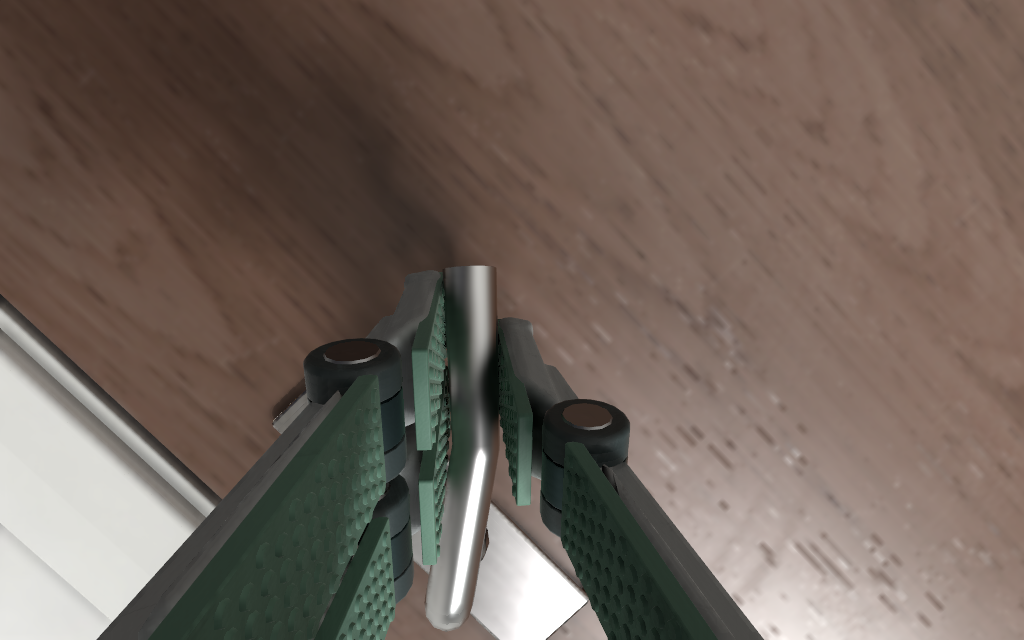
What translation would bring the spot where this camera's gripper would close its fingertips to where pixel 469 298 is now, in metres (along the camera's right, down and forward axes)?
(0.000, -0.026, -0.009)

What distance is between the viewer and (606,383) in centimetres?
23.1

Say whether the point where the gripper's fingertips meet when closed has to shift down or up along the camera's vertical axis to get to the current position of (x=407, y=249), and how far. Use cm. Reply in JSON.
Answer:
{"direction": "up", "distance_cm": 4.8}

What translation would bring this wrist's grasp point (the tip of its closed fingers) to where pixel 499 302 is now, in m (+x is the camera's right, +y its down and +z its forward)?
(0.008, -0.027, 0.053)

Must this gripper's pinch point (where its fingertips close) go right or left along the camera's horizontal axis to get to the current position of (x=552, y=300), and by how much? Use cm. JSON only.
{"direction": "right", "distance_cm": 2.9}

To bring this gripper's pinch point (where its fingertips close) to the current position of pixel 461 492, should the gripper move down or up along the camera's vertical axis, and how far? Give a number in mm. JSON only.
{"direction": "down", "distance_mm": 33}

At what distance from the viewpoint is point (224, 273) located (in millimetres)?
224

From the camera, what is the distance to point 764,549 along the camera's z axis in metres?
0.24

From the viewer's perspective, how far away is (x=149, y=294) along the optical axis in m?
0.22

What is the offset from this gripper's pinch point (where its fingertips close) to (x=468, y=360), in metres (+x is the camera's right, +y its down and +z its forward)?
(0.000, -0.007, -0.008)

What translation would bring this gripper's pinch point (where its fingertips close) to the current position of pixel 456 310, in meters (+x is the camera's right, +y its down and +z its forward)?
(-0.004, -0.022, -0.008)

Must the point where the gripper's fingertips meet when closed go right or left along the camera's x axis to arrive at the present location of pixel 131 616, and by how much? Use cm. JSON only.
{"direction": "left", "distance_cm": 3.0}

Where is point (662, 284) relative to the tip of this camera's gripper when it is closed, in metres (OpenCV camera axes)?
(0.075, -0.034, 0.053)

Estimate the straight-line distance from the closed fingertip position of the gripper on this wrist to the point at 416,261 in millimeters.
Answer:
71

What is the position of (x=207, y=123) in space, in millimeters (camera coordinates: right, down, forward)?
(-120, -78, 218)

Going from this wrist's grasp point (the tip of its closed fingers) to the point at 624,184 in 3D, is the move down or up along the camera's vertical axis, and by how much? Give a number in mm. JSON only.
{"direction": "up", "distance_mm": 74}

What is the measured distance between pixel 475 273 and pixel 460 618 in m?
0.11

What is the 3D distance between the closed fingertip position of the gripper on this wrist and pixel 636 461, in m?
0.10
